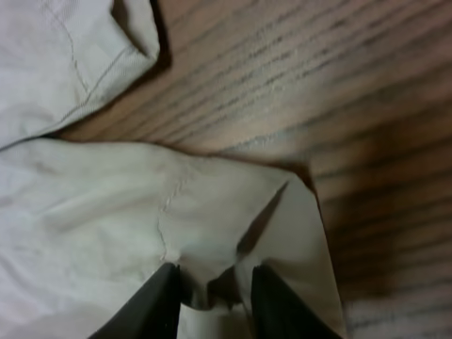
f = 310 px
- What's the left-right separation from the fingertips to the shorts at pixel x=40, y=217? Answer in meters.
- Should be 0.075 meters to the left.
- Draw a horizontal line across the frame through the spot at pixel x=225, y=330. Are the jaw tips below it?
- No.
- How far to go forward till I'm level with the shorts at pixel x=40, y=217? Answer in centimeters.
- 3.7 centimeters.
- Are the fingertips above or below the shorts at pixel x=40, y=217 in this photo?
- In the photo, the fingertips are below the shorts at pixel x=40, y=217.
